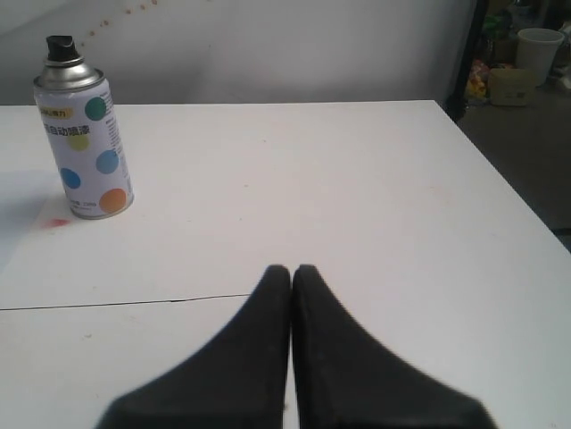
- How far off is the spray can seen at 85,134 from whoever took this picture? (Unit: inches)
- Looks like 15.3 inches.
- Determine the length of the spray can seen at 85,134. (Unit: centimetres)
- I'd put the spray can seen at 85,134 at 17.1 centimetres.
